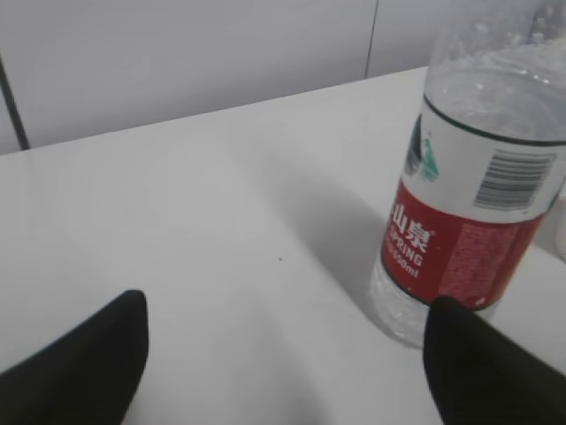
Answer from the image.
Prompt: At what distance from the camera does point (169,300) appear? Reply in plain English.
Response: It's 24.0 centimeters away.

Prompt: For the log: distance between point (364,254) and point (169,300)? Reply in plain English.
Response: About 13.1 centimeters, straight-line.

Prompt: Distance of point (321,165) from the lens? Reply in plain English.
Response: Depth: 38.4 centimeters.

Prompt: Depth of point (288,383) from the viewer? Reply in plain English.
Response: Point (288,383) sits about 20.4 centimeters away.

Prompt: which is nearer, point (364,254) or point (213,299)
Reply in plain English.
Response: Going with point (213,299).

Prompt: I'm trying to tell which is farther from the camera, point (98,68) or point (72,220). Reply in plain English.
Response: Looks like point (98,68).

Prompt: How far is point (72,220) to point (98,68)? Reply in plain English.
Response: About 21.7 centimeters apart.

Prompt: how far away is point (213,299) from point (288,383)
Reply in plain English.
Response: Roughly 6.4 centimeters in a straight line.

